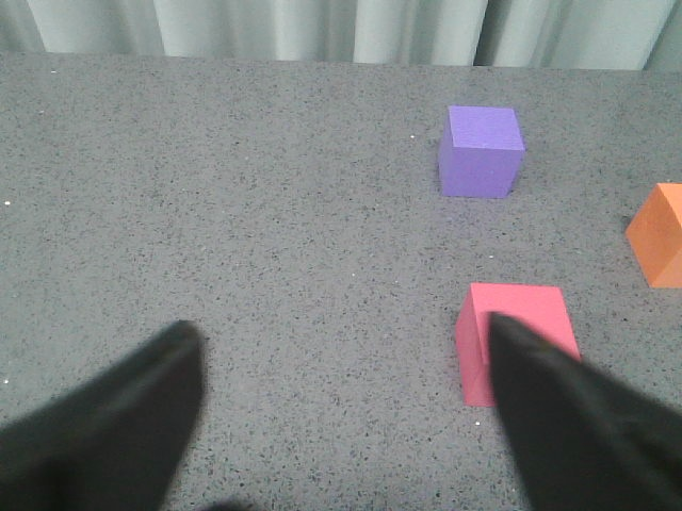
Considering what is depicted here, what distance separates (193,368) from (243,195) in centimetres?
39.8

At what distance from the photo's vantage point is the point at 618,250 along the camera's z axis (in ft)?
1.49

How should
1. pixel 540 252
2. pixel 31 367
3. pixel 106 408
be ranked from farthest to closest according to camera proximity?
pixel 540 252, pixel 31 367, pixel 106 408

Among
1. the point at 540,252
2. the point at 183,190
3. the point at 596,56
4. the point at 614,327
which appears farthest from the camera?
the point at 596,56

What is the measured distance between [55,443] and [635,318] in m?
0.43

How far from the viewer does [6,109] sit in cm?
55.9

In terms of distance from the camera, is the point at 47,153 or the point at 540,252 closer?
the point at 540,252

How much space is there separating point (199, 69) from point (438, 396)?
1.516ft

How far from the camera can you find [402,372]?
37.4 cm

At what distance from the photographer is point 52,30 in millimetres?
619

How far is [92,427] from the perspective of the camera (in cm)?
7.2

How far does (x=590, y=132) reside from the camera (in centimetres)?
56.1

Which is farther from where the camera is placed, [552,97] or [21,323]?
[552,97]

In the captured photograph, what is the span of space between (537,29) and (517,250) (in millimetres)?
317

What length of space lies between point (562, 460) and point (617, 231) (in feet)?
1.45

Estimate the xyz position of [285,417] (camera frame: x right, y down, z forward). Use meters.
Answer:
(-0.038, 0.124, 0.350)

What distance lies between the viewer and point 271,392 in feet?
1.19

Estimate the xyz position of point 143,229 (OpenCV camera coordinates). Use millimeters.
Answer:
(-172, -2, 455)

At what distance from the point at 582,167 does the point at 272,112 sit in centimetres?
32.5

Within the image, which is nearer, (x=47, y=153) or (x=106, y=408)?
(x=106, y=408)

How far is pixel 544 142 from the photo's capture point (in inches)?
21.57

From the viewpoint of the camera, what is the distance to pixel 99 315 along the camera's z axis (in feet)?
1.31

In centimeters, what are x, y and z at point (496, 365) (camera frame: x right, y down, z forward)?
(3.1, 2.7, 10.5)
